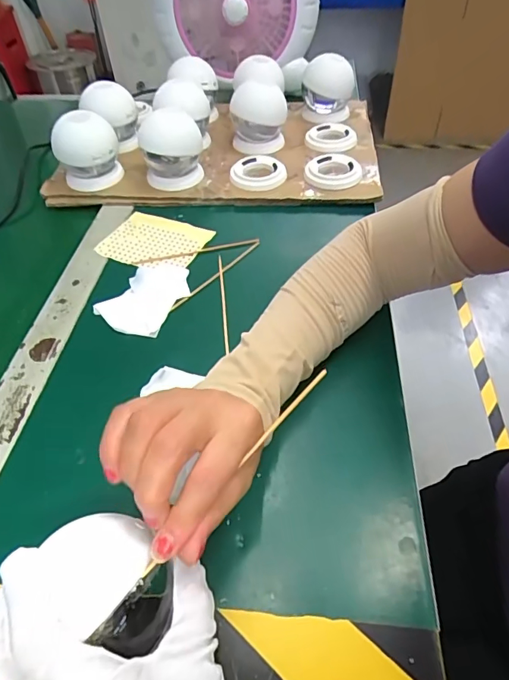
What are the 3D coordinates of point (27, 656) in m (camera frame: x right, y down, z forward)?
(-0.092, 0.127, 0.183)

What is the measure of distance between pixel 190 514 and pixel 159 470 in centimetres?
2.8

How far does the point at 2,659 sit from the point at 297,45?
3.012 ft

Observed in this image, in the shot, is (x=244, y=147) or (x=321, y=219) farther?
(x=244, y=147)

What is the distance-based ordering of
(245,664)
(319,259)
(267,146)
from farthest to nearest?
(267,146) > (319,259) > (245,664)

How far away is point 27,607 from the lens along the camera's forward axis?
195 mm

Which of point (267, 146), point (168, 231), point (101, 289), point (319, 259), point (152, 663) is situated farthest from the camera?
point (267, 146)

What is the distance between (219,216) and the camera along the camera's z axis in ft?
1.861

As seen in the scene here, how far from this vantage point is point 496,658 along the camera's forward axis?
0.404m

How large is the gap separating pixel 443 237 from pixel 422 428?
1.367 metres

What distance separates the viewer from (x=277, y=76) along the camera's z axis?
2.486 feet

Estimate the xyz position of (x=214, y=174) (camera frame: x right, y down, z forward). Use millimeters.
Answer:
(-52, -217, 599)

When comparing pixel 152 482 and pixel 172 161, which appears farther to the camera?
pixel 172 161

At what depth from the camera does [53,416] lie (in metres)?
0.361

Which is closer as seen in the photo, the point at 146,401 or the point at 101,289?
the point at 146,401

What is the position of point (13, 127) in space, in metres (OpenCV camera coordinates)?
(-0.533, -0.470, 1.007)

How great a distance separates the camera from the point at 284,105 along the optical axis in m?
0.692

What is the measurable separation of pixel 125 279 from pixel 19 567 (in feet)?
1.065

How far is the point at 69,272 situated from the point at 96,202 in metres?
0.144

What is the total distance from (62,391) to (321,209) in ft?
1.207

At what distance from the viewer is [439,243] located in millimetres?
318

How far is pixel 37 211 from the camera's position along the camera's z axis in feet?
2.018

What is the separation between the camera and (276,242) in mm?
572
